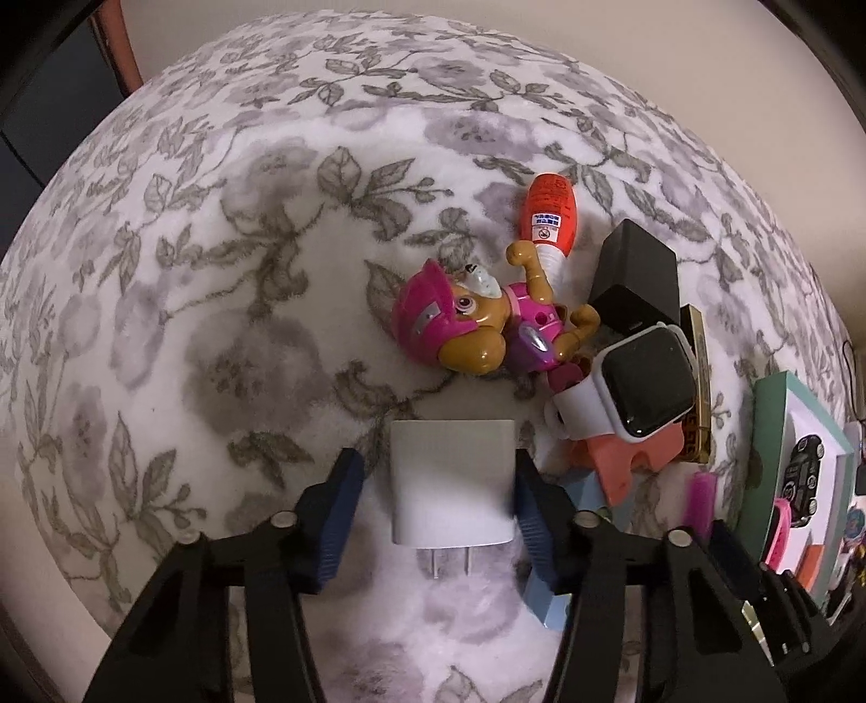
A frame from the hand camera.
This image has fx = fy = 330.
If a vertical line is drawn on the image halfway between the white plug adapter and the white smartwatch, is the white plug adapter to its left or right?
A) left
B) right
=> A)
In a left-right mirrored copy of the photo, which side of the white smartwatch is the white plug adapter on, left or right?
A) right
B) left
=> A)
